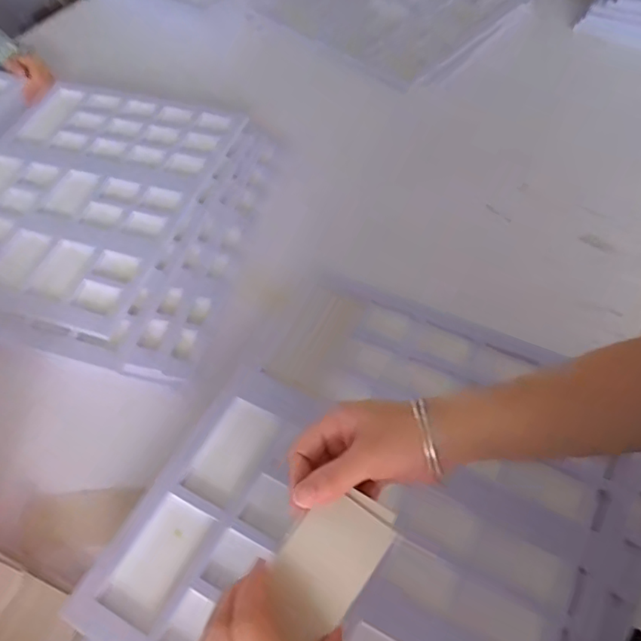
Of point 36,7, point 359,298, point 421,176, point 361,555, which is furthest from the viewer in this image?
point 36,7

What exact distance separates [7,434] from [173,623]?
12.82 inches

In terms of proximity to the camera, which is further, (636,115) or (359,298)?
(636,115)

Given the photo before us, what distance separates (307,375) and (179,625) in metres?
0.27

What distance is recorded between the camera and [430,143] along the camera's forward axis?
3.473 ft

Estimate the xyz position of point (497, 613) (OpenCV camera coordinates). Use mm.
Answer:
(138, 228, 465)

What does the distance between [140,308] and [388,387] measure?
1.009ft

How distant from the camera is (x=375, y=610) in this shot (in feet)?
1.50

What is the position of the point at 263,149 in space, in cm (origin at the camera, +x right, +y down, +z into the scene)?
(-8.7, -25.8, 86.0)

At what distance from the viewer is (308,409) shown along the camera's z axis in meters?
0.57

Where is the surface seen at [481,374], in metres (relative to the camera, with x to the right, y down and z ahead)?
(0.160, 0.053, 0.587)

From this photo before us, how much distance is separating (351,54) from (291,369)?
65.6 centimetres

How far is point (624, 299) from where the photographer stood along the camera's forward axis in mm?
759

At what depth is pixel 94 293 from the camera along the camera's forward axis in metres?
0.68

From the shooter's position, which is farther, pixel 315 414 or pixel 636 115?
pixel 636 115

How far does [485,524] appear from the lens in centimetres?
50.6

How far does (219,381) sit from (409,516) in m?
0.27

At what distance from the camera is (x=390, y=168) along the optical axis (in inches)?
45.09

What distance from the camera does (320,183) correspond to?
0.86 m

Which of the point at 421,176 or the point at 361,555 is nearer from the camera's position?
the point at 361,555

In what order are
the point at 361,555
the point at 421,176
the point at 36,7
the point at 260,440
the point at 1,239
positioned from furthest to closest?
1. the point at 36,7
2. the point at 421,176
3. the point at 1,239
4. the point at 260,440
5. the point at 361,555

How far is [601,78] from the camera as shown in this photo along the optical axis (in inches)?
39.32

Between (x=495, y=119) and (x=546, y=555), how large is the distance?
28.53 inches
